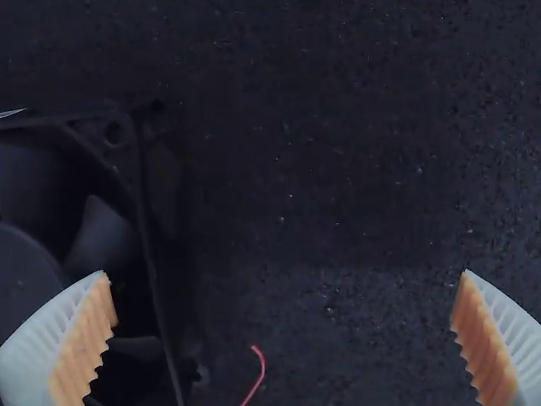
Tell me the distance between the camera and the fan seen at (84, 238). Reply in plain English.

Depth: 10.0cm.

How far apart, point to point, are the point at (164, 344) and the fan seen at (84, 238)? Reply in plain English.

I get 3.1cm.

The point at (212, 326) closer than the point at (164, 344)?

No

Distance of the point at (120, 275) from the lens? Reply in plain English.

10.2cm, roughly.

